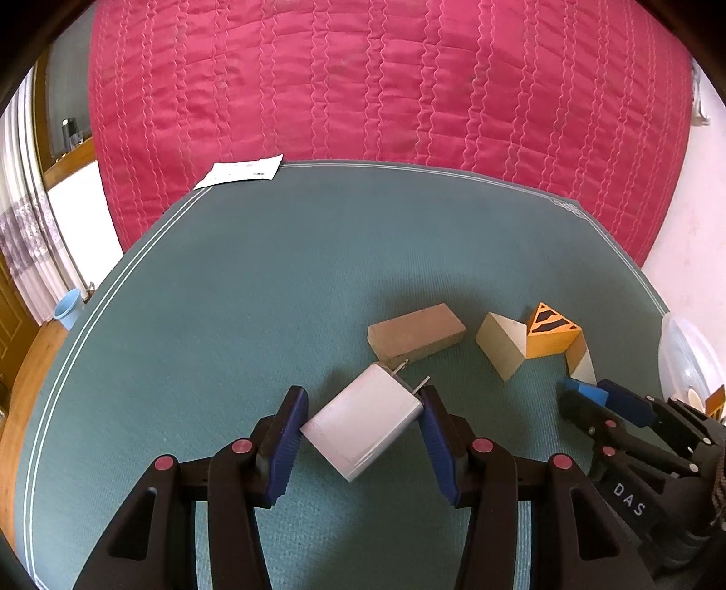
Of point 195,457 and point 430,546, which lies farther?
point 195,457

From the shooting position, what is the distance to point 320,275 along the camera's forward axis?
216 millimetres

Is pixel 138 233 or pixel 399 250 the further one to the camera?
pixel 138 233

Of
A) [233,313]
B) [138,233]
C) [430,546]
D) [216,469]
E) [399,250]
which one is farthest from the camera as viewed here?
[138,233]

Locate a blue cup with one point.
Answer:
(68, 309)

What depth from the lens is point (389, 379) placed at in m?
0.109

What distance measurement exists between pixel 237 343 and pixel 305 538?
12.5 centimetres

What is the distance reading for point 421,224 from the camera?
0.272 meters

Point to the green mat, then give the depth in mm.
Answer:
[226, 317], 184 mm

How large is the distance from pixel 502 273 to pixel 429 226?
3.54 inches

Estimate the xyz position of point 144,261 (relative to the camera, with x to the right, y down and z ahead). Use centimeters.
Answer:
(-24.2, -6.0, 23.3)

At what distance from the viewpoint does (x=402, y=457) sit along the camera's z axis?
0.126m

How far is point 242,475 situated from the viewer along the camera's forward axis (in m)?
0.065

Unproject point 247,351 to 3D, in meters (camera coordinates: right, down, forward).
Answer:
(-0.075, 0.023, 0.166)

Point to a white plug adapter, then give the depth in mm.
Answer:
(363, 422), 101 mm

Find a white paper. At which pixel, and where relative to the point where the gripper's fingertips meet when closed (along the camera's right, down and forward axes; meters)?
[240, 170], offset (-0.202, -0.271, 0.249)

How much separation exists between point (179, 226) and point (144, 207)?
39.7 centimetres

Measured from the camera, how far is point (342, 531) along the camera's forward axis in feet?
0.323

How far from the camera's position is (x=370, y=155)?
440 millimetres

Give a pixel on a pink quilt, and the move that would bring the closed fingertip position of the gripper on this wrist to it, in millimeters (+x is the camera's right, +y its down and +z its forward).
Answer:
(363,81), offset (-2, -426, 217)

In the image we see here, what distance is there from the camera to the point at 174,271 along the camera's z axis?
0.720ft

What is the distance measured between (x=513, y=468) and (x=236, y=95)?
1.940ft
